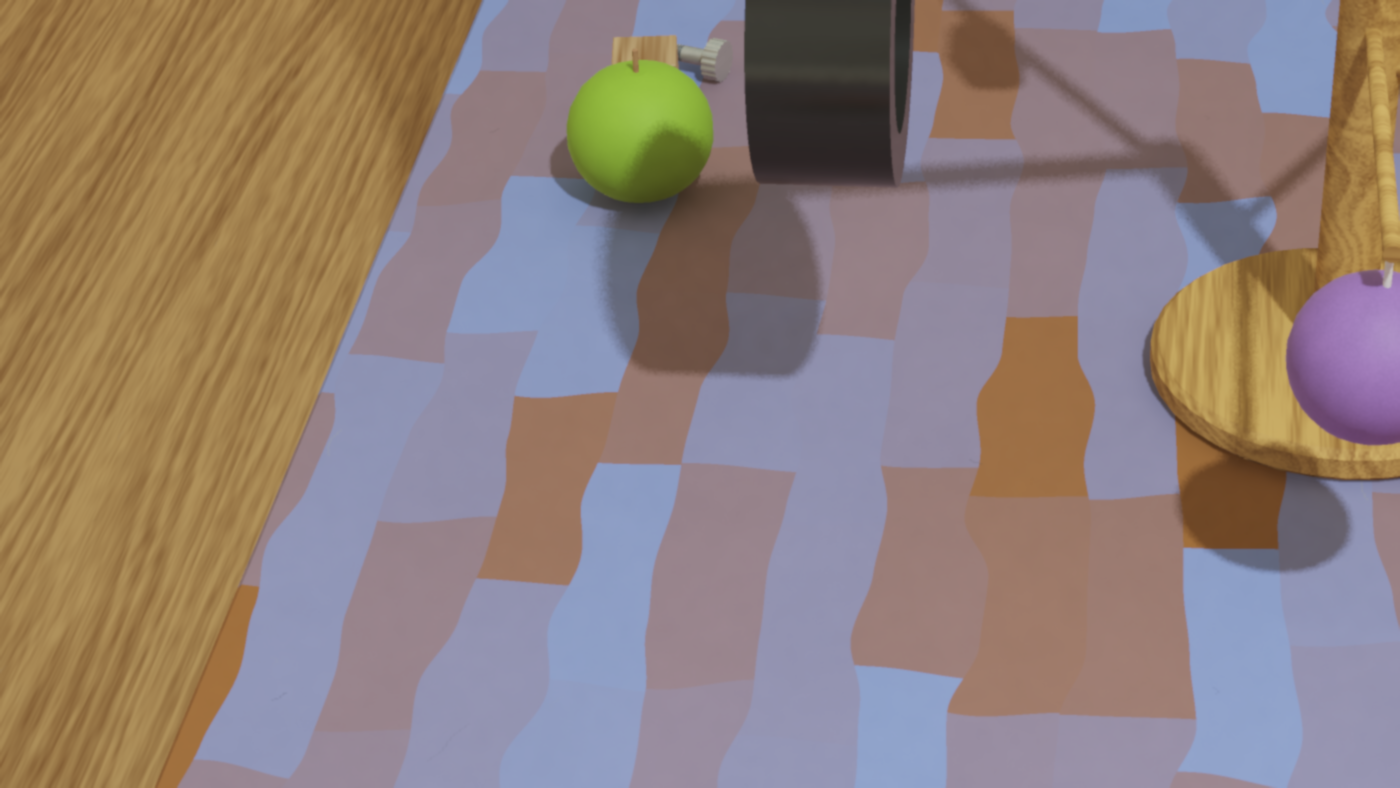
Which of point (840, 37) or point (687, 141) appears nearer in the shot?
point (840, 37)

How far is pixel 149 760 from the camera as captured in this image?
200.4cm

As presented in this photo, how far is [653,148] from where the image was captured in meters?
1.22

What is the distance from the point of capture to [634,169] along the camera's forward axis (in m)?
1.22

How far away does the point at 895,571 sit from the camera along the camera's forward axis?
104.0 centimetres

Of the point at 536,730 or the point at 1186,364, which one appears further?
the point at 1186,364

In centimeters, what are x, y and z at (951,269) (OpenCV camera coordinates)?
(10.3, -5.1, 120.1)

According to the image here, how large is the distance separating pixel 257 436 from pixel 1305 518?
1383 millimetres

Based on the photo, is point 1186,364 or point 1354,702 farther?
point 1186,364

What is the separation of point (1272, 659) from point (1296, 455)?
0.10m

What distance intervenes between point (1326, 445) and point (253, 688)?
395mm

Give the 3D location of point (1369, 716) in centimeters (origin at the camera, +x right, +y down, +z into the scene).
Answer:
(22.1, 10.6, 96.5)

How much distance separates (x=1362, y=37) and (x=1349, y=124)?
0.04 m

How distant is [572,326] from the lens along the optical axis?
1179mm

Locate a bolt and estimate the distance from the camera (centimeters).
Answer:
(709, 58), 132.9 centimeters

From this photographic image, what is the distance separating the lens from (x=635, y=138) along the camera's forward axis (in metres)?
1.22

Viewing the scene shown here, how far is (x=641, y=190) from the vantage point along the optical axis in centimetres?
123.1

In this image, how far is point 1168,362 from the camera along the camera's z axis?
1114mm
